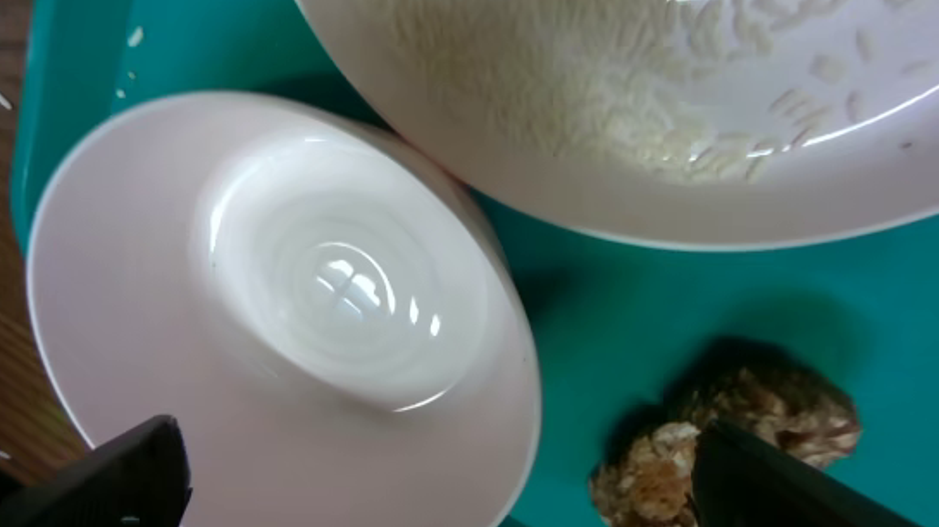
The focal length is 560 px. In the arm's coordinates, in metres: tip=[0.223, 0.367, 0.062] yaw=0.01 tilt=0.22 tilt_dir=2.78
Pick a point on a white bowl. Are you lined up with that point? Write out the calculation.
White bowl: at (273, 291)
Going straight down, the gripper lands at: (483, 300)
Error right in the image: about -0.063 m
Error up in the image: about -0.005 m
Image right, in the arm's axes = (cos(yaw), sin(yaw)) = (cos(0.01), sin(0.01)) = (1.000, 0.010)
Image up, in the arm's axes = (-sin(yaw), cos(yaw)) = (-0.010, 1.000)
Move = error right * image right + error up * image up = -0.063 * (1.000, 0.010) + (-0.005) * (-0.010, 1.000) = (-0.063, -0.006) m
Goal = tip + move = (0.223, 0.367) + (-0.063, -0.006) = (0.160, 0.361) m
Length of the move = sqrt((-0.063)^2 + (-0.006)^2) = 0.063 m
Lined up (within 0.02 m)? 0.063 >= 0.02, so no
